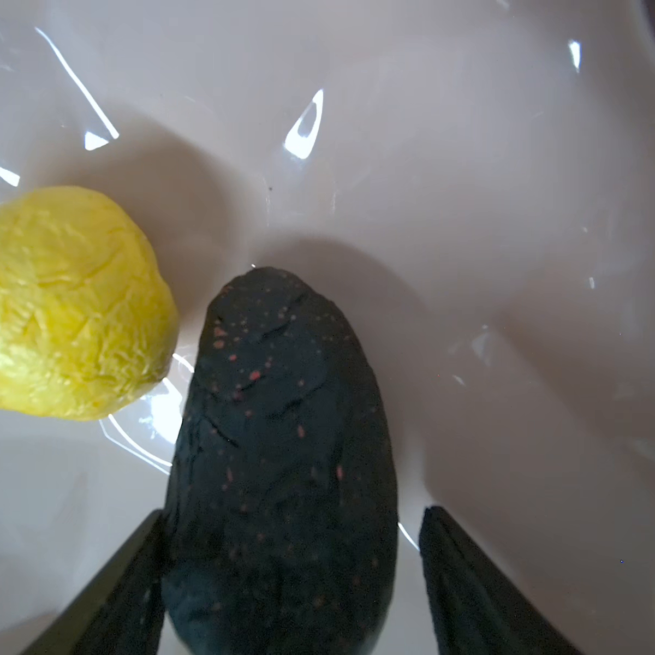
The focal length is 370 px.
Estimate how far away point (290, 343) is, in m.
0.080
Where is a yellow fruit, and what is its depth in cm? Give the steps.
Location: (31, 321)
Opposite edges: (5, 409), (26, 195)
Span in the image = sqrt((26 - 5)^2 + (409 - 195)^2) = 215 px
Actual span ≈ 4.4 cm
Depth = focal length * actual span / span in the image = 370 * 4.4 / 215 = 7.6 cm
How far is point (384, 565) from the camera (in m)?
0.073
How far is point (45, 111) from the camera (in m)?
0.086
